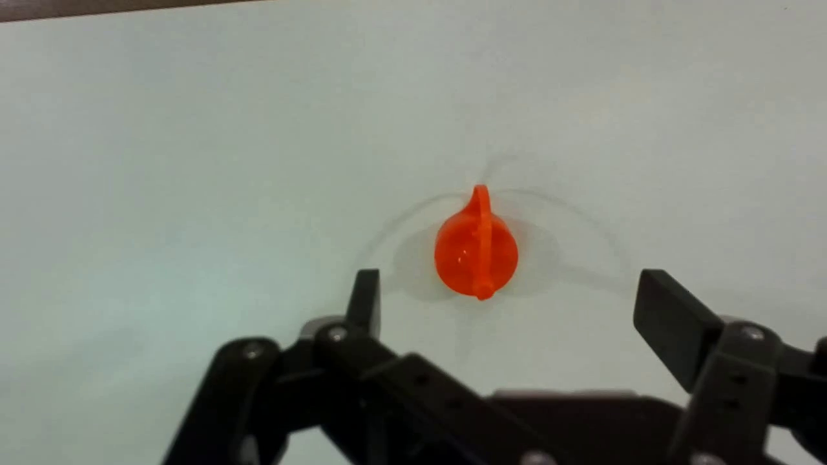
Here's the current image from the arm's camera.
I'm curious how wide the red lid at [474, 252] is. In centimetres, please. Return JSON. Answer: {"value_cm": 4}
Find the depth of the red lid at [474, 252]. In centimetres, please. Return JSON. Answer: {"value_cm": 23}
